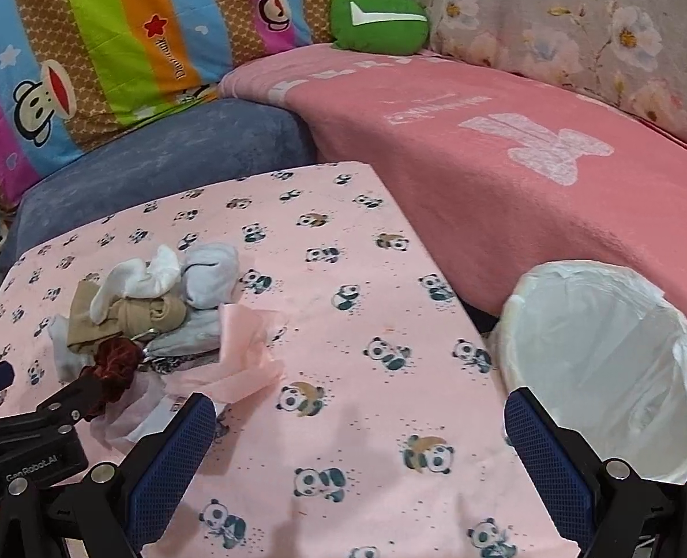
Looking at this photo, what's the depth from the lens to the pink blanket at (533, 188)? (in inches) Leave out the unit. 16
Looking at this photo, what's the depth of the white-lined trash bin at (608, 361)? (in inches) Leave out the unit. 14
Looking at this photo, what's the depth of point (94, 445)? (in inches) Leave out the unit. 9
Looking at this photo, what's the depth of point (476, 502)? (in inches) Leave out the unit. 7
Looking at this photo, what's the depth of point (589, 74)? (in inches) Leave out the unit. 27
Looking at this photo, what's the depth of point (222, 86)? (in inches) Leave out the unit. 37
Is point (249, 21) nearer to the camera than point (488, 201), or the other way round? point (488, 201)
